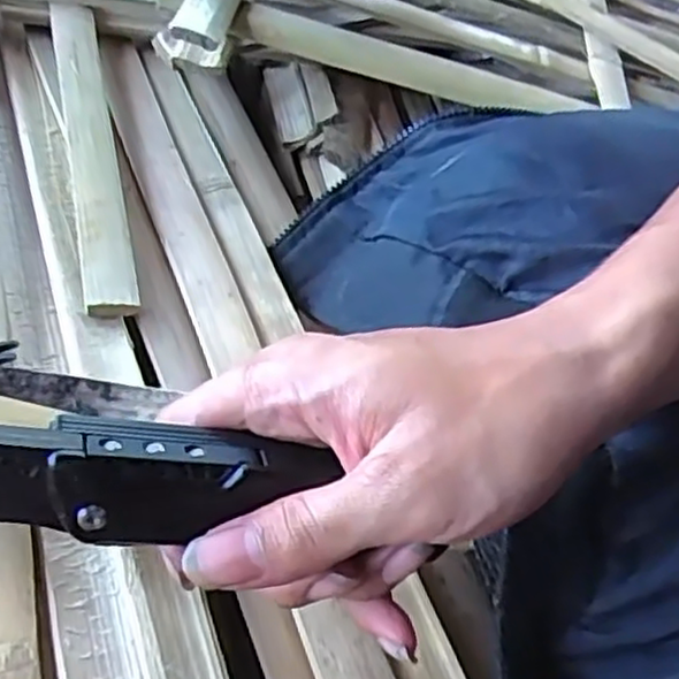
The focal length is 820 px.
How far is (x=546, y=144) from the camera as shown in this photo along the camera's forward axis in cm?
36.1

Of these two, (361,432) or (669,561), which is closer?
(361,432)

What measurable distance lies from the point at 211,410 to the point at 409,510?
0.064 m

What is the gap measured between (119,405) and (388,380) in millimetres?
119

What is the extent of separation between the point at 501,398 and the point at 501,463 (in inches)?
0.67

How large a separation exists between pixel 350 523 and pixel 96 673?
0.113m

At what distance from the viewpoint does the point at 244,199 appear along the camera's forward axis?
441 millimetres

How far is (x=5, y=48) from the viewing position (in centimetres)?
45.9

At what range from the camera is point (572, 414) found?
22.0 cm

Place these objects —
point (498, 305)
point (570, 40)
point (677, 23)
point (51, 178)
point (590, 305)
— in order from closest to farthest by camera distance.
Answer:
1. point (590, 305)
2. point (498, 305)
3. point (51, 178)
4. point (570, 40)
5. point (677, 23)

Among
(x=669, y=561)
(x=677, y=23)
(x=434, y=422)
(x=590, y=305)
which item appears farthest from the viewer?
(x=677, y=23)

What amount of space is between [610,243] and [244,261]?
0.578ft

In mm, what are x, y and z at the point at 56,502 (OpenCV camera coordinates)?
(-71, 41, 206)

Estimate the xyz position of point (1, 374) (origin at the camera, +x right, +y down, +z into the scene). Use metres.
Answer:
(-0.116, 0.012, 0.282)

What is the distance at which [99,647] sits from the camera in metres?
0.268

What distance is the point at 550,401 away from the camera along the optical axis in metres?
0.219

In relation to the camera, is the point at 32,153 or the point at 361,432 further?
the point at 32,153

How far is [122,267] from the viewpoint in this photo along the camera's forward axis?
0.367 meters

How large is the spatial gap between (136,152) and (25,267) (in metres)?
0.098

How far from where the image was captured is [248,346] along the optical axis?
0.371 m

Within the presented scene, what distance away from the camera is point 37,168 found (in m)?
0.401

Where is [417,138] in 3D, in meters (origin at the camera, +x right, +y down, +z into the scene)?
(0.040, -0.103, 0.417)

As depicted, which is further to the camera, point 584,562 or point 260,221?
point 260,221
